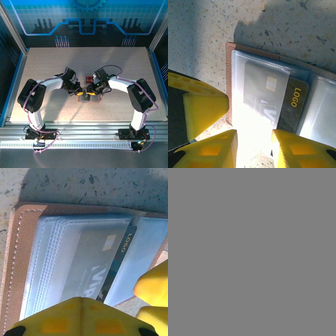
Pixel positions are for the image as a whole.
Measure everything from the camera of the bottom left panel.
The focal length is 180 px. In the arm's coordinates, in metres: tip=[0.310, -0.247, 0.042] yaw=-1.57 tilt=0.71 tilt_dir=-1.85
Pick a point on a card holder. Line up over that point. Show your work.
Card holder: at (14, 269)
Where the gripper would land: (61, 285)
Gap right in the image ≈ -0.020 m
Gap up in the image ≈ 0.021 m
Image right, in the arm's axes = (cos(yaw), sin(yaw)) = (cos(-1.57), sin(-1.57)) = (0.001, -1.000)
Image up, in the arm's axes = (-sin(yaw), cos(yaw)) = (1.000, 0.001)
Move = gap right × image right + gap up × image up = -0.020 × (0.001, -1.000) + 0.021 × (1.000, 0.001) = (0.021, 0.020) m
Goal = tip + move = (0.310, -0.247) + (0.021, 0.020) = (0.331, -0.227) m
Length of the move = √(0.021² + 0.020²) = 0.029 m
Lined up to begin with (within 0.02 m)? 0.029 ≥ 0.02, so no
